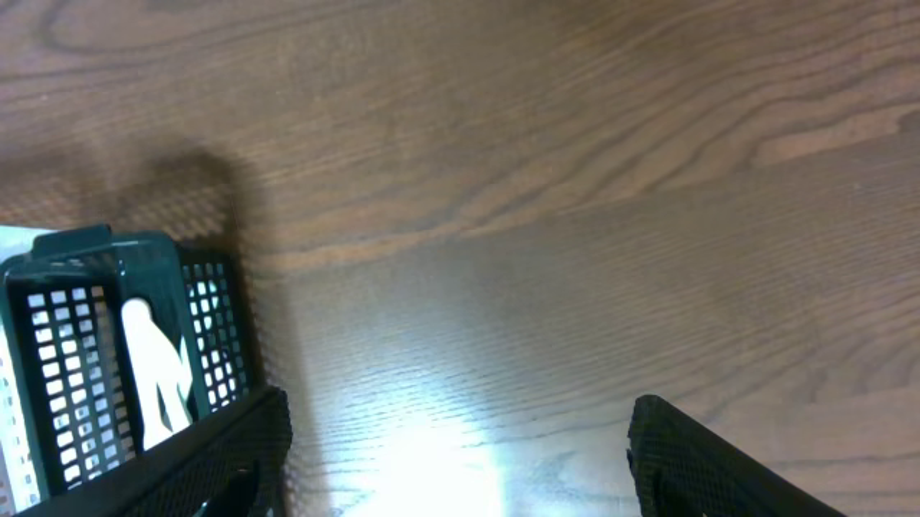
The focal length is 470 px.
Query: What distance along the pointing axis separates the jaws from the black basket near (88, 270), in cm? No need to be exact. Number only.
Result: 24
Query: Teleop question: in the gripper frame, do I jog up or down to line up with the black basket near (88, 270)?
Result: down
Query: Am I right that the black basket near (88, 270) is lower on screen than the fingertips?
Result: no
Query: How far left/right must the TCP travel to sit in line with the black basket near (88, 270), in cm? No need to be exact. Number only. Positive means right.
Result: -28
